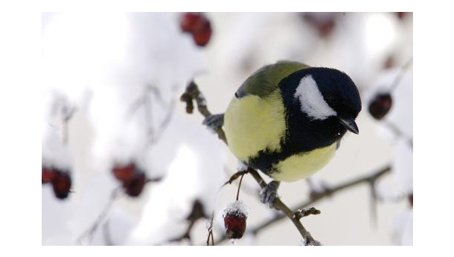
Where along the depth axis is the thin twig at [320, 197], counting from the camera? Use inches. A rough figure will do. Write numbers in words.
seventeen inches
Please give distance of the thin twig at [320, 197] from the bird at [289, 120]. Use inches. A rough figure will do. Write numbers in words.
two inches
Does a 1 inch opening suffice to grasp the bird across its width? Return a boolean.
false
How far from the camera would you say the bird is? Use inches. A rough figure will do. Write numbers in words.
sixteen inches
